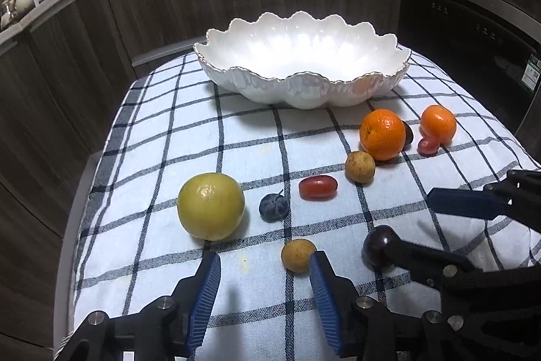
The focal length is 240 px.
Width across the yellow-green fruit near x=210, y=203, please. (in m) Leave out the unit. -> 0.044
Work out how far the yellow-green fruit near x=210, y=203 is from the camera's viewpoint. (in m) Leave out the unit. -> 0.144
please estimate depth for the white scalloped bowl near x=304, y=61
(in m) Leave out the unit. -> 0.333
